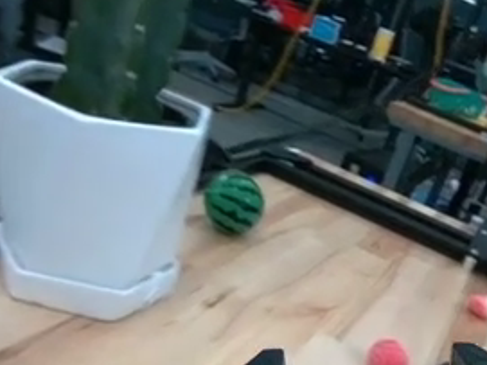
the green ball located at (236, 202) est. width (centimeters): 5.9
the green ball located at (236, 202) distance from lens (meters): 0.574
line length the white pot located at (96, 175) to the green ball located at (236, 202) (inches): 9.2
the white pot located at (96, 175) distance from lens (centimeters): 34.7
